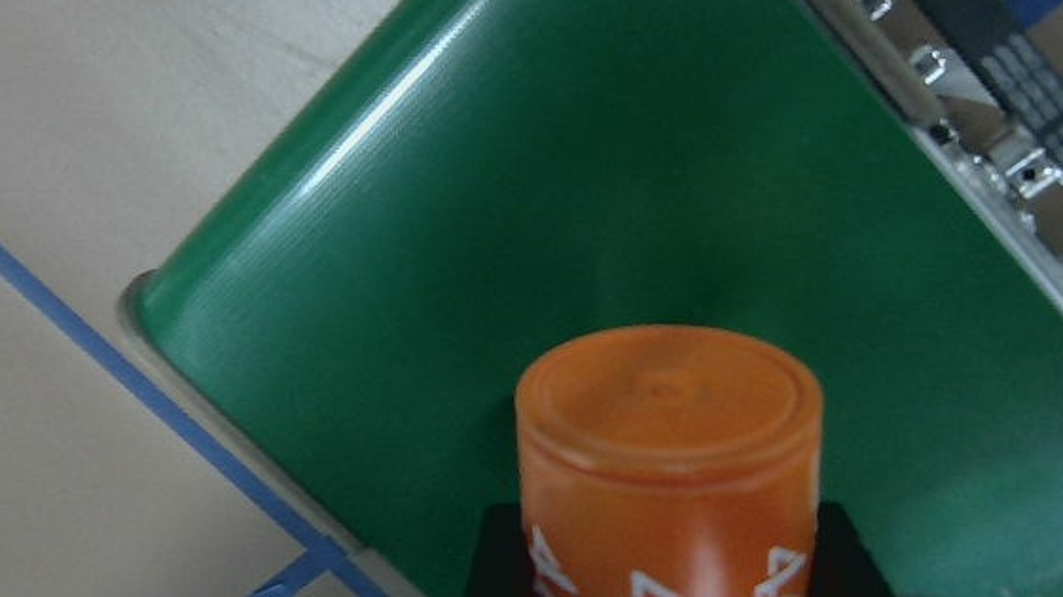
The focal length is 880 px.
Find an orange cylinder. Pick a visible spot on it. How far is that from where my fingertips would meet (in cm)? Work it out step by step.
Where the fingertips would meet: at (660, 553), depth ≈ 16.0 cm
Orange cylinder: at (669, 438), depth ≈ 12.3 cm
Forward = object depth - fingertip depth = 12.3 - 16.0 = -3.7 cm
Right of the fingertips ≈ -0.2 cm
Down from the fingertips ≈ -3.0 cm
Distance = sqrt(forward^2 + right^2 + down^2) = sqrt((-3.7)^2 + (-0.2)^2 + (-3.0)^2) = 4.8 cm
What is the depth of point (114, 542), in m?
0.32
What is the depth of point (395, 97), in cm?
16.3
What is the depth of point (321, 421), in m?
0.19
